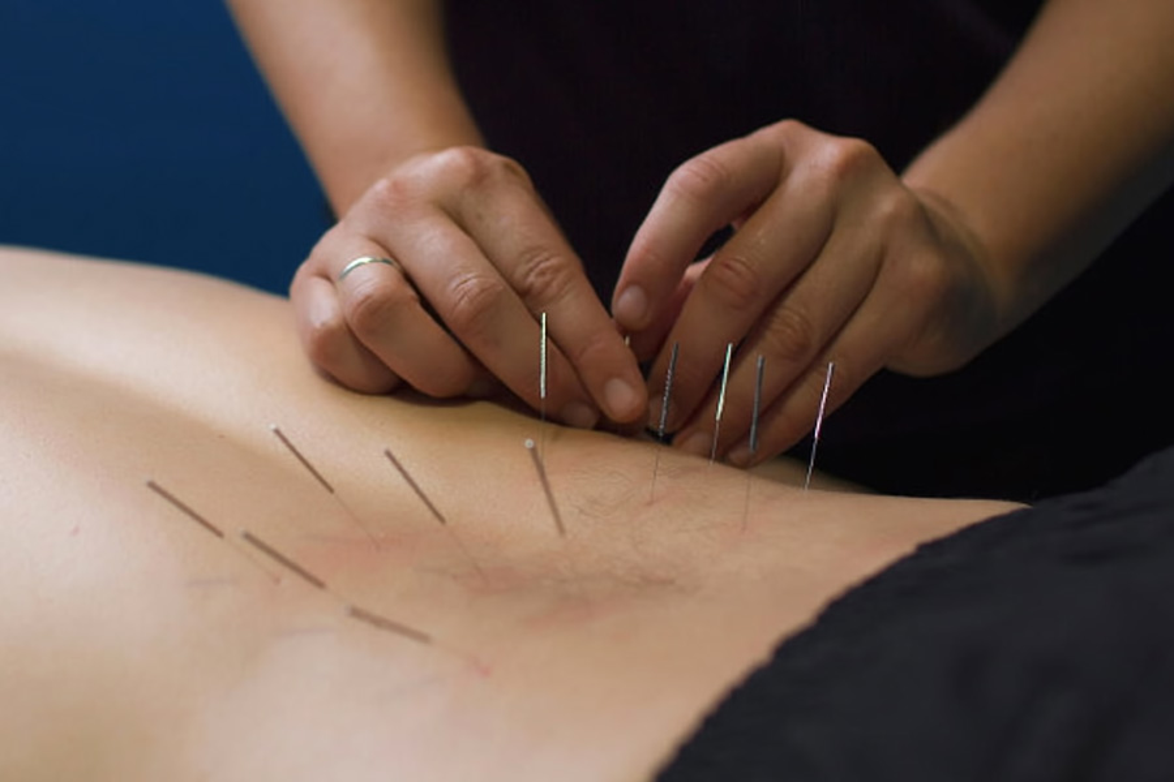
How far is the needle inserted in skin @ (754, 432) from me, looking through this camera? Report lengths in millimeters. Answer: Around 479 millimetres
